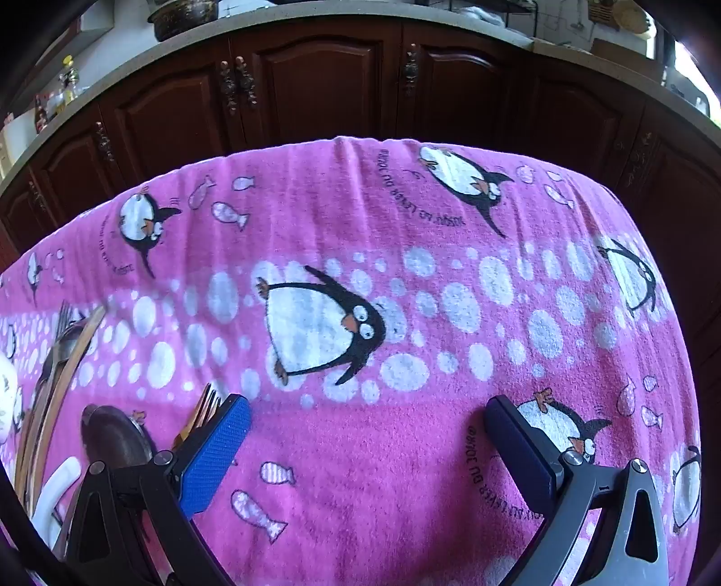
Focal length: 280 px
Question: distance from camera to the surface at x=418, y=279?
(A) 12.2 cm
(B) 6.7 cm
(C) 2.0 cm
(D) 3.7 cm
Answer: A

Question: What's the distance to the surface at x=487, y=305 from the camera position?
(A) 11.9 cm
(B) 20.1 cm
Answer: A

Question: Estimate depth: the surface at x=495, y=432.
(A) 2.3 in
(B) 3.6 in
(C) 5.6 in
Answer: B

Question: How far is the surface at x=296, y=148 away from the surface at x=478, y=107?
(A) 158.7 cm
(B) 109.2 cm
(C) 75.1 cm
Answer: C

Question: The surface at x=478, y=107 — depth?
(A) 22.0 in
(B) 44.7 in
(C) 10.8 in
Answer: A

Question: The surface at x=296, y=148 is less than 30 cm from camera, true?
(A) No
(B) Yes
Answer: B

